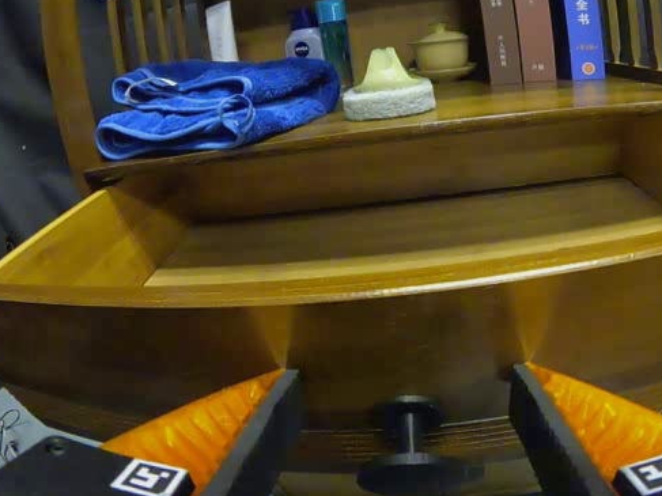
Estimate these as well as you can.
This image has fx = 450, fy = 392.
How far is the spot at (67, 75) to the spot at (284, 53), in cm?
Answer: It's about 36.4 cm.
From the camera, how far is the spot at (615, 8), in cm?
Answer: I'd estimate 34.8 cm.
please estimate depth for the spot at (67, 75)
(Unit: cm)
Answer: Around 30.3 cm.
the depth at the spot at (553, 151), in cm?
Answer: Looks like 38.0 cm.
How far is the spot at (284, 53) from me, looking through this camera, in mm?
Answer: Close to 588 mm.
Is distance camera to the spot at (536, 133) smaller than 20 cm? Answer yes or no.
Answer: No
